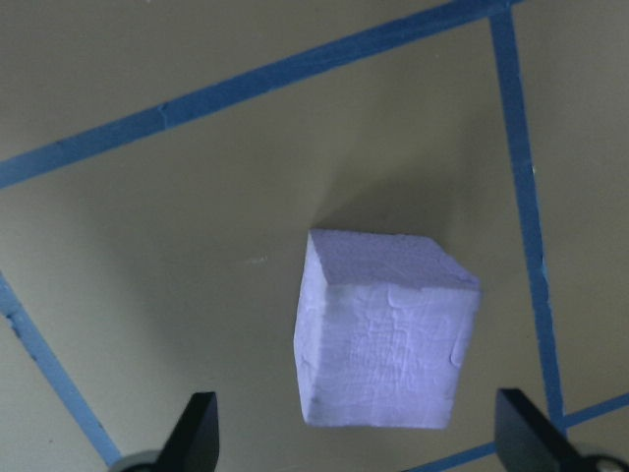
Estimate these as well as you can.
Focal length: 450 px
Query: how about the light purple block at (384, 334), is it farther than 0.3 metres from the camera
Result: no
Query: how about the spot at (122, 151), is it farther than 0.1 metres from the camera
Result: yes
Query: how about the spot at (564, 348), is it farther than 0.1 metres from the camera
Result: yes
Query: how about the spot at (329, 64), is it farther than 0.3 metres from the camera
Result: no
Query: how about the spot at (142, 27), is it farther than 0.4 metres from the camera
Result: no
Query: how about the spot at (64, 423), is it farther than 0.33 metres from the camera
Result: no
